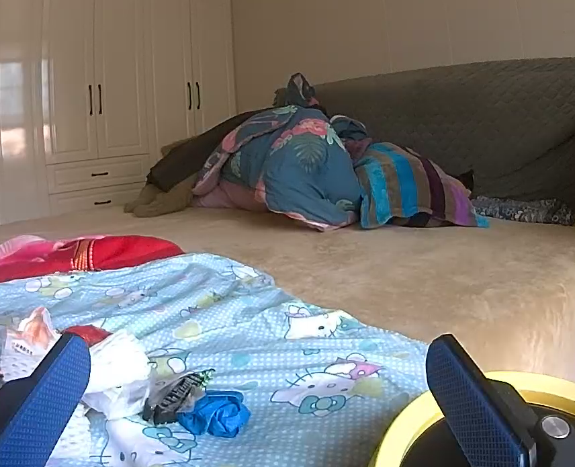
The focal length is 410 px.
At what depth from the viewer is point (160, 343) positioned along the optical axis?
0.488 m

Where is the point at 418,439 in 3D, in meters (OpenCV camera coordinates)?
(0.095, 0.147, 0.259)

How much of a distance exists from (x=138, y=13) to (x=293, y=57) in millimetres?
1265

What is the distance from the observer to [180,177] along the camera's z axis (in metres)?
1.732

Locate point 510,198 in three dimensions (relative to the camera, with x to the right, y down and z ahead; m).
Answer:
(0.871, -0.130, 1.439)

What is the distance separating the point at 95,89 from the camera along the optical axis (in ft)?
8.595

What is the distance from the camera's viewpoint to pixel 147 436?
0.305 metres

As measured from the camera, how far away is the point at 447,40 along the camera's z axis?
179.6 cm

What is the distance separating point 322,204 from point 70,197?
7.149ft

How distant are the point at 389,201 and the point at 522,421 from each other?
3.858 feet

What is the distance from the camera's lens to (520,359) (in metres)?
0.491

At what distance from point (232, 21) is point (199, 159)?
6.943 feet

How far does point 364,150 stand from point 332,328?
1.070 metres

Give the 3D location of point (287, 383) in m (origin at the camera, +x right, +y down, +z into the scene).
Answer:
(0.001, 0.156, 0.411)

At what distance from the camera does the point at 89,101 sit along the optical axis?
2606 millimetres

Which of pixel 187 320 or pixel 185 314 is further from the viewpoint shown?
pixel 185 314

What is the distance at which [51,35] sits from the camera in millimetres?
2329

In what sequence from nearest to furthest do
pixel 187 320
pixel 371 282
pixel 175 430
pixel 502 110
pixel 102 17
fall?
pixel 175 430 → pixel 187 320 → pixel 371 282 → pixel 502 110 → pixel 102 17

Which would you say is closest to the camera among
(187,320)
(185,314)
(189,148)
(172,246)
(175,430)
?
(175,430)

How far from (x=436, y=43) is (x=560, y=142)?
0.898 meters

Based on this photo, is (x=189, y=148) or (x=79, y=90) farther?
(x=79, y=90)

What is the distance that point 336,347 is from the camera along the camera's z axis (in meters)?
0.480

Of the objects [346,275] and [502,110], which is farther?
[502,110]
